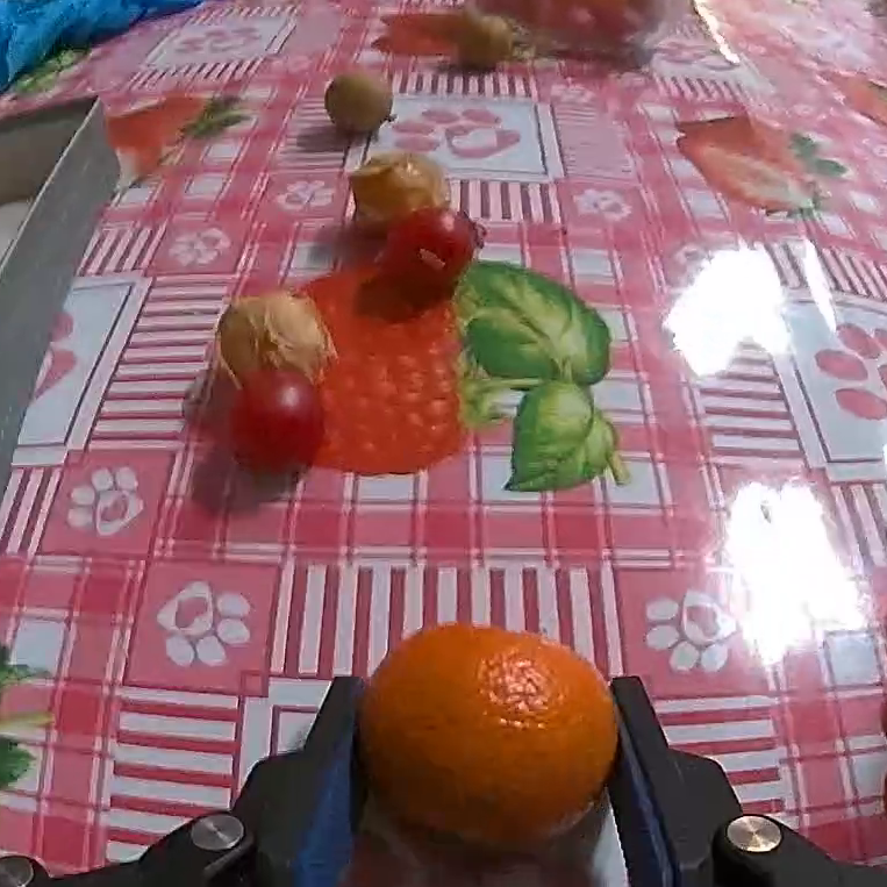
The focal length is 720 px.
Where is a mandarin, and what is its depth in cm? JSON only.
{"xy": [485, 728], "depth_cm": 9.1}
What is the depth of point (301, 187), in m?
0.218
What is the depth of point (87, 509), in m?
0.146
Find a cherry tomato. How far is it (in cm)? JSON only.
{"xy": [279, 424], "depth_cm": 14.4}
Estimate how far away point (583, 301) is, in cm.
19.3
